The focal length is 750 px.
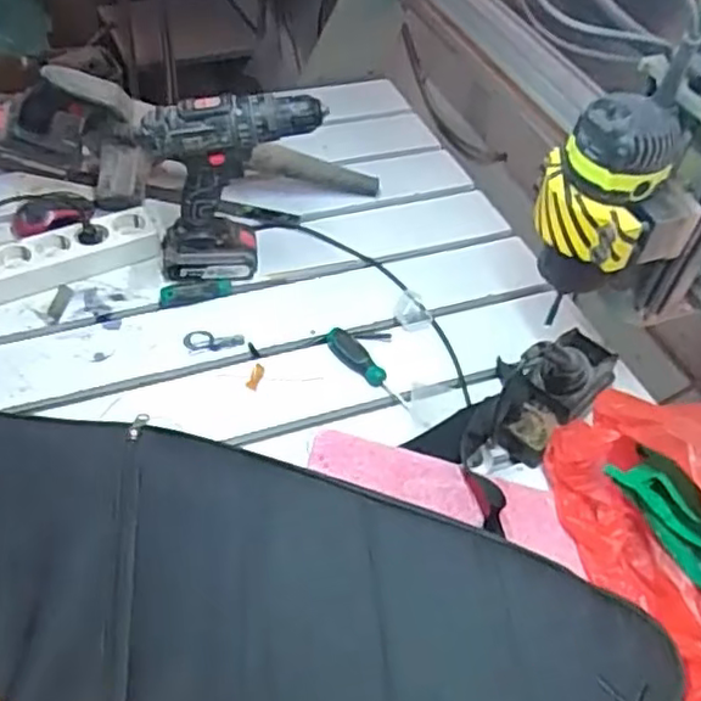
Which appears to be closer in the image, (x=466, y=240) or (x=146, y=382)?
(x=146, y=382)

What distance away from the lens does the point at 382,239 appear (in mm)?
953

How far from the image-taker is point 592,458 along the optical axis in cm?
64.5

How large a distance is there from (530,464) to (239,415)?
0.293 metres

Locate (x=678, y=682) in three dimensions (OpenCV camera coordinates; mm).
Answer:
(210, 213, 481)

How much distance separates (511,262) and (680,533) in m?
0.439

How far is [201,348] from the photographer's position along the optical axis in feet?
2.634

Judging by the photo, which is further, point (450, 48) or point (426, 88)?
point (426, 88)

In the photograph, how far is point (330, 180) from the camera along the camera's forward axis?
0.993 meters

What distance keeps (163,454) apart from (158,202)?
48.3cm

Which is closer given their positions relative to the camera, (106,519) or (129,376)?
(106,519)

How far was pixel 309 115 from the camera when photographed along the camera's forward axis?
753 millimetres

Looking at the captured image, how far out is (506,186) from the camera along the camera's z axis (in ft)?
4.059

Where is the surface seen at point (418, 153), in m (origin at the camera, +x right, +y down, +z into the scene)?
(0.096, -0.281, 1.078)

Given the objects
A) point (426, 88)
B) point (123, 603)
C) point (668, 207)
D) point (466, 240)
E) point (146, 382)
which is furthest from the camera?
point (426, 88)

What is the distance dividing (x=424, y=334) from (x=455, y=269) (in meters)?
0.129

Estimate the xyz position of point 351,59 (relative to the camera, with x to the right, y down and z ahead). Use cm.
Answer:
(0.1, -51.0, 132.1)

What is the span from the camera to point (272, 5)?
195.2cm

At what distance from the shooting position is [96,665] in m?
0.484

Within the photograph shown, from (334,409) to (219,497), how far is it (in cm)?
24.4

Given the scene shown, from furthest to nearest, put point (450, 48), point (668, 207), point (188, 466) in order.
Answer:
point (450, 48)
point (668, 207)
point (188, 466)

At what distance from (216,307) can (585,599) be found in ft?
1.662

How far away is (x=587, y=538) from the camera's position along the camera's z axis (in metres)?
0.651
